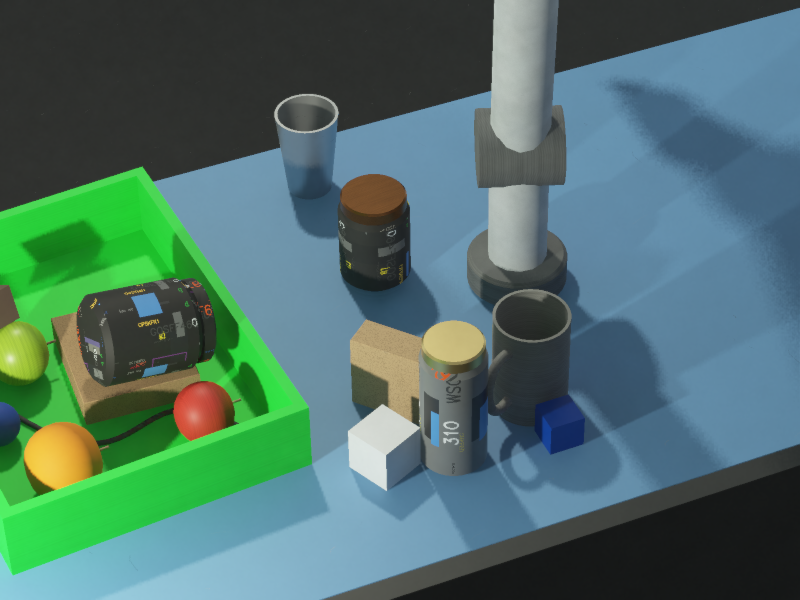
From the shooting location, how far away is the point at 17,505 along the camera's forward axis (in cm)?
219.0

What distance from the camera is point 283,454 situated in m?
2.300

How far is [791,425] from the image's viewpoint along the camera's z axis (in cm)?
235.6

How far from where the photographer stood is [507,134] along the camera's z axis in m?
2.352

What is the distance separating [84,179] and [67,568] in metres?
1.703

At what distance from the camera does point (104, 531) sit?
2250 millimetres

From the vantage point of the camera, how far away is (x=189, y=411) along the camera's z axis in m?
2.306

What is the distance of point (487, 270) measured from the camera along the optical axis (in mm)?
2476

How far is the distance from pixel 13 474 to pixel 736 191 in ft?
2.717

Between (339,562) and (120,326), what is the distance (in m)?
0.301

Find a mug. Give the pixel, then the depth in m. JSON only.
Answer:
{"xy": [528, 354], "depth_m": 2.297}

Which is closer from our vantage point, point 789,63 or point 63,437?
point 63,437

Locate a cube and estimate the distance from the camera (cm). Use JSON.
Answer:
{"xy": [384, 447], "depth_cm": 227.5}

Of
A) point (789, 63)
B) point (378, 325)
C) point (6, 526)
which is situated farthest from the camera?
point (789, 63)

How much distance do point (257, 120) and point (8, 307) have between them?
1.625 meters

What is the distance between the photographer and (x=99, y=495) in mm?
2218

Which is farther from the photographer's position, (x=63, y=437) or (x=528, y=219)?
(x=528, y=219)

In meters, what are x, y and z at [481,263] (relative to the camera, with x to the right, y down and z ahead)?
(0.082, -0.037, 2.484)

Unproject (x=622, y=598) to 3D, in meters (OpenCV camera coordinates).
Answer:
(0.176, 0.236, 1.952)
